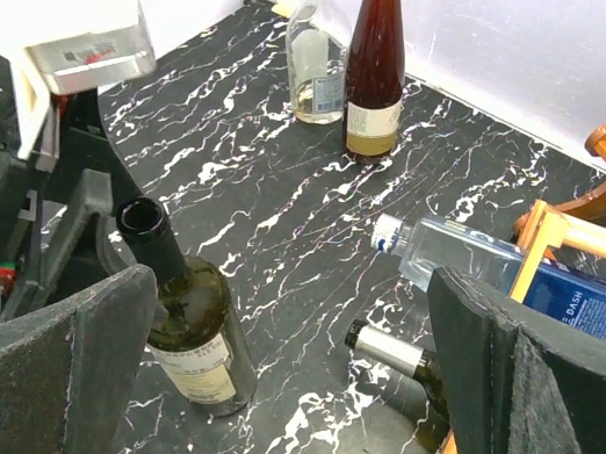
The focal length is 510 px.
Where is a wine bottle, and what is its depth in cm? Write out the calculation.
Location: (374, 70)
Opposite edges: (351, 46), (403, 49)
Size in the image = √((403 - 351)² + (49 - 46)²) = 52 px
Real size ≈ 6.0 cm
Depth = focal length × real size / size in the image = 510 × 6.0 / 52 = 58.8 cm
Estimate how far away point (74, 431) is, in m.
0.098
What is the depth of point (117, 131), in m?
0.748
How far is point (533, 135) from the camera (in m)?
0.735
